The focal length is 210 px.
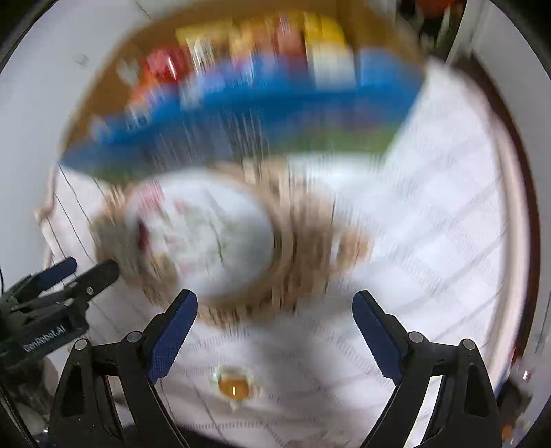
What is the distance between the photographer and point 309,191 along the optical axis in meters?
0.22

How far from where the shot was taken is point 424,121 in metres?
0.19

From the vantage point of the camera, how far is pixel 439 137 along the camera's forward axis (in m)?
0.18

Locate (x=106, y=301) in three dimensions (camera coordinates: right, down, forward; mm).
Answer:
(-257, 112, 245)

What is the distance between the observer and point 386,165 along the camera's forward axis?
0.669 feet

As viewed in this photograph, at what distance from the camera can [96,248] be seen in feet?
0.81

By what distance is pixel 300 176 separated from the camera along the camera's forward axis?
0.718 ft

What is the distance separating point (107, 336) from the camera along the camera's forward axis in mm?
236

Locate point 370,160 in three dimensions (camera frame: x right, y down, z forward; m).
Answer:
(0.111, -0.078, 0.209)

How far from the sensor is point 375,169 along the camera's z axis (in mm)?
207

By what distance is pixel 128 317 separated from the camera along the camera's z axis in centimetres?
23.8

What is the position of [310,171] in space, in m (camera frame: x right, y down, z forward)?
(0.043, -0.063, 0.219)
